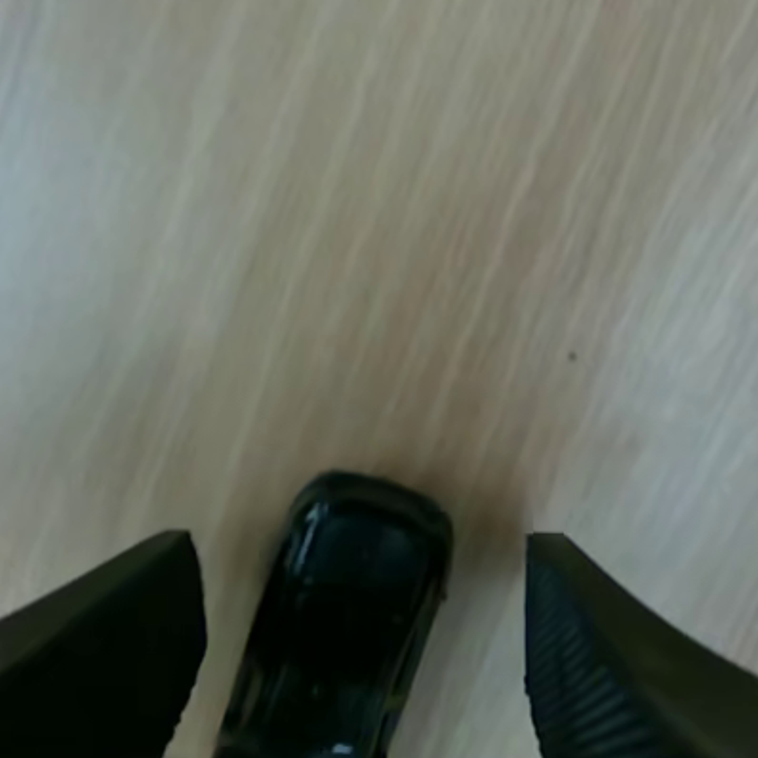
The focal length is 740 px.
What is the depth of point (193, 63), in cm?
11.9
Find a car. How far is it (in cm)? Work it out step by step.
Location: (341, 627)
Endpoints: (254, 625), (412, 681)
Size in pixels = sqrt((412 - 254)^2 + (681 - 625)^2) = 168 px
Real size ≈ 2.7 cm
Distance = focal length * real size / size in pixels = 740 * 2.7 / 168 = 11.9 cm
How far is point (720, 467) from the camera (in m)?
0.133
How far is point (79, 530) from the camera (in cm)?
13.0
